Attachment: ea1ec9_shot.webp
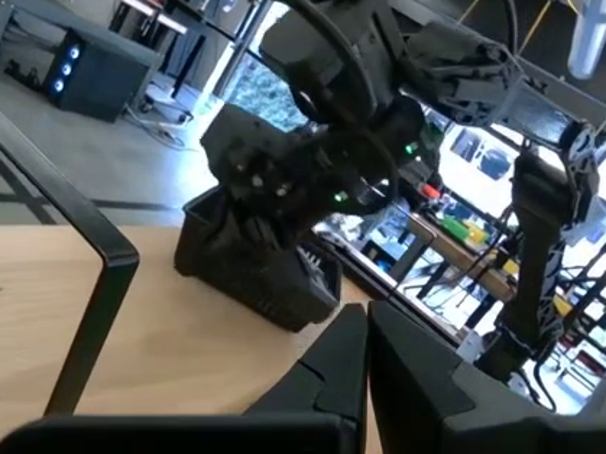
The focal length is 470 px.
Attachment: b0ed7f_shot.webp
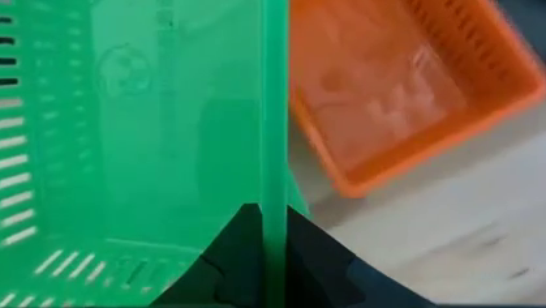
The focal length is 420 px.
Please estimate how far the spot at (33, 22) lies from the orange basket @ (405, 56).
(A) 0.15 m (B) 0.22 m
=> B
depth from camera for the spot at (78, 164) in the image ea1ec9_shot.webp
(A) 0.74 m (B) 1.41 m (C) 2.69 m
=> C
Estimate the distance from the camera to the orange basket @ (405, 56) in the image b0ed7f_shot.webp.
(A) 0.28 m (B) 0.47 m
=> A
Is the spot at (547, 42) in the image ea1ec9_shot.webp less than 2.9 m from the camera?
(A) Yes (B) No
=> B
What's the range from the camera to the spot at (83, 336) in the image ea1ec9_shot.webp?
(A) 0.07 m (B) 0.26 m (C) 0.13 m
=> C
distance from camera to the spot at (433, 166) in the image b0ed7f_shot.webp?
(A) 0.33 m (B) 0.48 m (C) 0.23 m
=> A
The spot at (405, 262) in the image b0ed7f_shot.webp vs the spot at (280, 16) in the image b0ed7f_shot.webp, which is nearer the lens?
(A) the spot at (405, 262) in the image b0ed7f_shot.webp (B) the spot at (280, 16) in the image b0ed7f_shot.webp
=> B
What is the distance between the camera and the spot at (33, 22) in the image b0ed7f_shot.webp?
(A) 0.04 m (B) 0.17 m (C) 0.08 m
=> B
